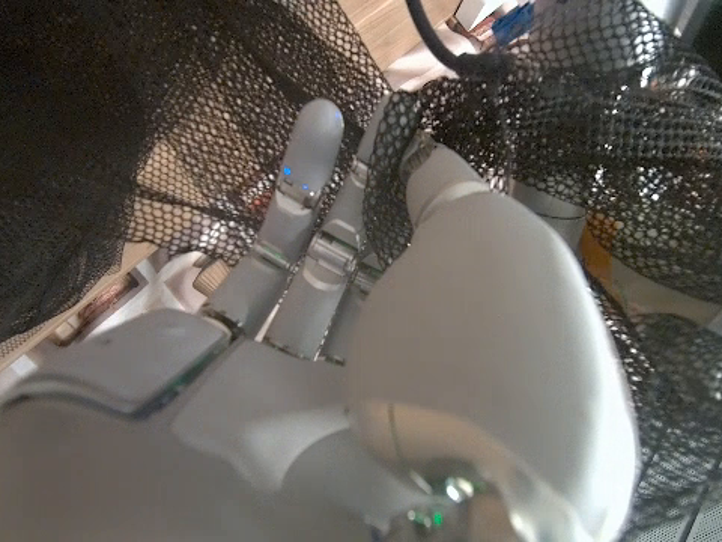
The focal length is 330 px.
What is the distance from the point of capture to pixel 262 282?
0.352 ft

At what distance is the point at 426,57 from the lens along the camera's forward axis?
0.689 meters

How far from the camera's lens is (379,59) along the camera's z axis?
1.990ft

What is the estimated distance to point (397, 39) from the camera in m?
0.602
